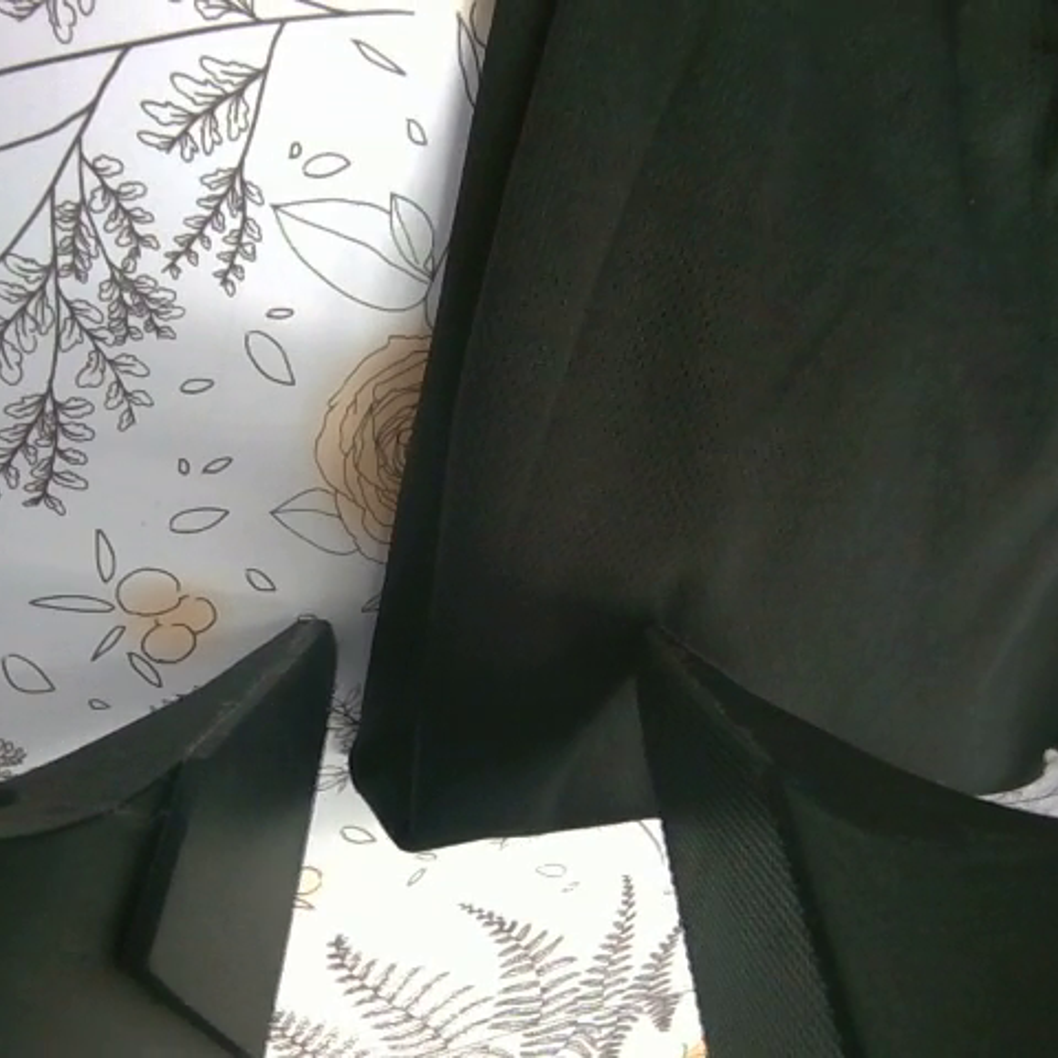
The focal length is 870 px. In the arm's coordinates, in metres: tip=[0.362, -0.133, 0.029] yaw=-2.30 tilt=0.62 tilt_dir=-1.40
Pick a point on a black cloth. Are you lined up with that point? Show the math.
Black cloth: pixel (818, 380)
Spot straight below the gripper: (477, 641)
Gap right in the image ≈ 0.065 m
Gap up in the image ≈ 0.041 m
Image right, in the arm's axes = (cos(yaw), sin(yaw)) = (cos(-2.30), sin(-2.30)) = (-0.666, -0.746)
Image up, in the arm's axes = (-sin(yaw), cos(yaw)) = (0.746, -0.666)
Move = gap right * image right + gap up * image up = 0.065 * (-0.666, -0.746) + 0.041 * (0.746, -0.666) = (-0.013, -0.076) m
Target = tip + move = (0.362, -0.133) + (-0.013, -0.076) = (0.349, -0.209) m
Distance to move = sqrt((-0.013)^2 + (-0.076)^2) = 0.077 m
Lined up (within 0.02 m)? 0.077 >= 0.02, so no
